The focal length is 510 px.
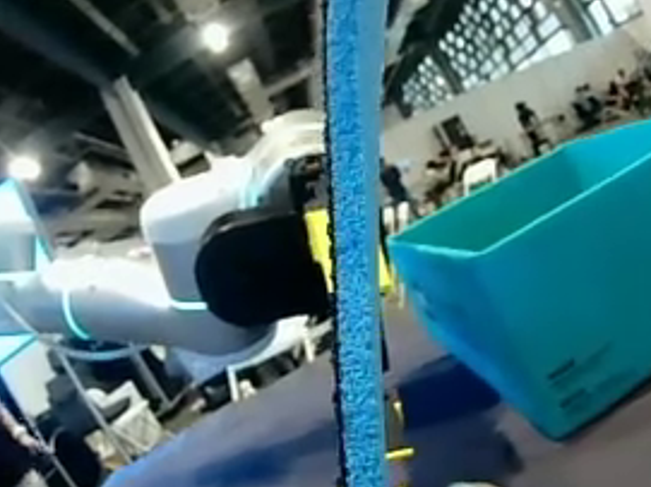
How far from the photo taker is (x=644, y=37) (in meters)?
5.205

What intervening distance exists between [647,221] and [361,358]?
11.43 inches

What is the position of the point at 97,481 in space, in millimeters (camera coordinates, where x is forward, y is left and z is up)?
(3165, 1737, -1678)

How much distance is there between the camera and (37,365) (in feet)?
12.477

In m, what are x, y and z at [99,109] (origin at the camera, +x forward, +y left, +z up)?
(6.559, 3.230, 1.976)

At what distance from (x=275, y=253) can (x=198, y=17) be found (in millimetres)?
6953

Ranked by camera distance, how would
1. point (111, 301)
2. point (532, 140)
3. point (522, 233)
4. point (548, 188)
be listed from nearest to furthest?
point (522, 233) < point (111, 301) < point (548, 188) < point (532, 140)

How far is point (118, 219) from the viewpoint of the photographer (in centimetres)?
763.7

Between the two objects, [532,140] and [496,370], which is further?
[532,140]

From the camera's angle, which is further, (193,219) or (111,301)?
(111,301)

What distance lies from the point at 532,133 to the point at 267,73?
13.568ft

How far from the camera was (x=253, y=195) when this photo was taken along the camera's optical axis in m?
0.371

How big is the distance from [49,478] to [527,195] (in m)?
3.168

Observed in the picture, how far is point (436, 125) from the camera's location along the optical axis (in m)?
6.915

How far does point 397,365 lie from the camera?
0.604 metres

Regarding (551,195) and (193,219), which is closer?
(193,219)

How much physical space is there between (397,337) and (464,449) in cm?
36.8

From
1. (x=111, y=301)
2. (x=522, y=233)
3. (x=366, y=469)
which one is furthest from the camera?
(x=111, y=301)

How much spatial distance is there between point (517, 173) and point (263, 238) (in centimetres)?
46.4

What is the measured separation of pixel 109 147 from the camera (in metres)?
7.020

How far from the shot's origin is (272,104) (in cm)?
789.0

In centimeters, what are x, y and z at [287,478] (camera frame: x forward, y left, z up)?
(46.0, 4.2, -23.0)

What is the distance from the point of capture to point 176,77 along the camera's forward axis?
6864mm
